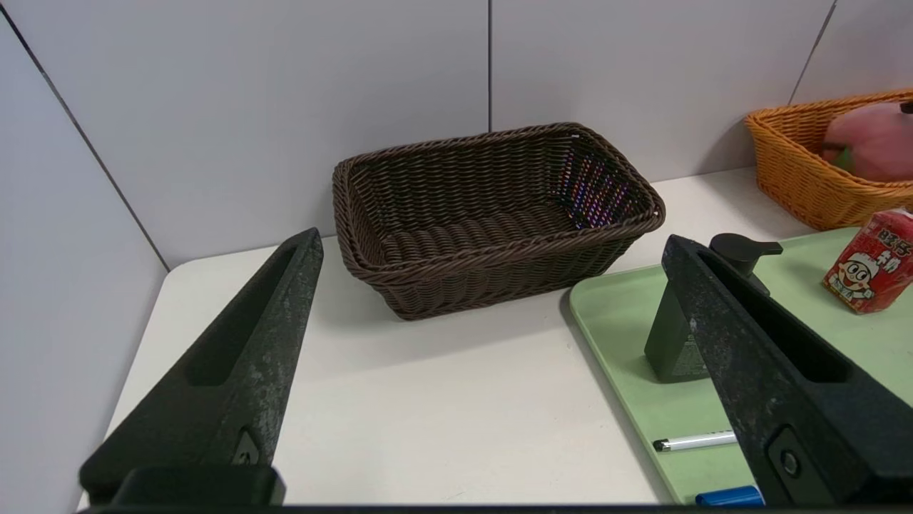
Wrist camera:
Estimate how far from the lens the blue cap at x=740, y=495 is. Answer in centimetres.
roughly 30.5 centimetres

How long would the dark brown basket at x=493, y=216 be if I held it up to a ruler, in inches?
roughly 11.6 inches

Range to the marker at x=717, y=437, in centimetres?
roughly 34.4 centimetres

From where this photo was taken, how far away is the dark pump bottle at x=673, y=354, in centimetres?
roughly 36.3 centimetres

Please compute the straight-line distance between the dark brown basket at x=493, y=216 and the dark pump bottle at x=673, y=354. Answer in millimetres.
roughly 273 millimetres

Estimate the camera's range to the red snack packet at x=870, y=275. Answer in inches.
roughly 16.3 inches

